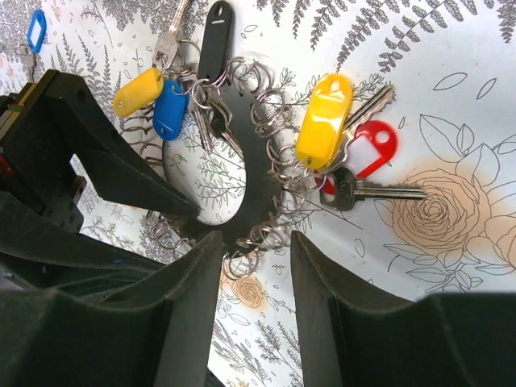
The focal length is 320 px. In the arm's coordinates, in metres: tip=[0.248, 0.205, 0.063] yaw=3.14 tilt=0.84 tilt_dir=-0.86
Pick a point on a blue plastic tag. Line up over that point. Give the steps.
Blue plastic tag: pixel (171, 105)
Spot straight below the gripper: (306, 210)
Gap right in the picture ≈ -0.098 m
Gap up in the picture ≈ 0.061 m
Picture right, in the arm's axes = (cos(yaw), sin(yaw)) = (cos(3.14), sin(3.14)) = (-1.000, 0.002)
Picture up, in the arm's axes = (-sin(yaw), cos(yaw)) = (-0.002, -1.000)
Move = gap right × picture right + gap up × picture up = -0.098 × (-1.000, 0.002) + 0.061 × (-0.002, -1.000) = (0.098, -0.061) m
New position = tip + move = (0.248, 0.205) + (0.098, -0.061) = (0.346, 0.144) m
Distance to move = √(0.098² + (-0.061)²) = 0.115 m
Lined up already (within 0.02 m)? 0.115 ≥ 0.02, so no
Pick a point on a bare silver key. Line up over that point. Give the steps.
Bare silver key: pixel (351, 189)
Spot straight below the gripper: (306, 210)
Gap right in the picture ≈ 0.028 m
Gap up in the picture ≈ 0.018 m
Picture right, in the arm's axes = (cos(yaw), sin(yaw)) = (cos(3.14), sin(3.14)) = (-1.000, 0.002)
Picture up, in the arm's axes = (-sin(yaw), cos(yaw)) = (-0.002, -1.000)
Move = gap right × picture right + gap up × picture up = 0.028 × (-1.000, 0.002) + 0.018 × (-0.002, -1.000) = (-0.028, -0.018) m
New position = tip + move = (0.248, 0.205) + (-0.028, -0.018) = (0.220, 0.187) m
Distance to move = √((-0.028)² + (-0.018)²) = 0.033 m
Lined up already (within 0.02 m)? 0.033 ≥ 0.02, so no
